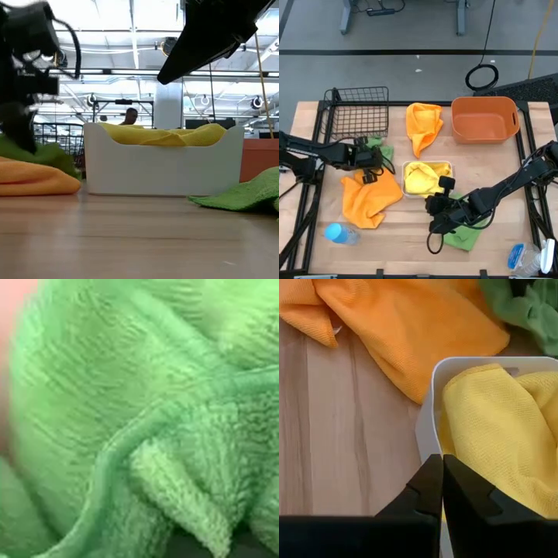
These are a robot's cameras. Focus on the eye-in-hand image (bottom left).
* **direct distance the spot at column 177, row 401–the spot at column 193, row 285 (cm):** 3.1
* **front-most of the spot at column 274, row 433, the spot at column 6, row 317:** spot at column 274, row 433
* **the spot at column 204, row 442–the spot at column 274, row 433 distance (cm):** 1.2
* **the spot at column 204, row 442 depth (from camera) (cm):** 9.7
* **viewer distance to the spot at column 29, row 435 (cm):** 12.4
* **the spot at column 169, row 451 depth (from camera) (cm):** 9.9
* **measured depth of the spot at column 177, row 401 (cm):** 10.1
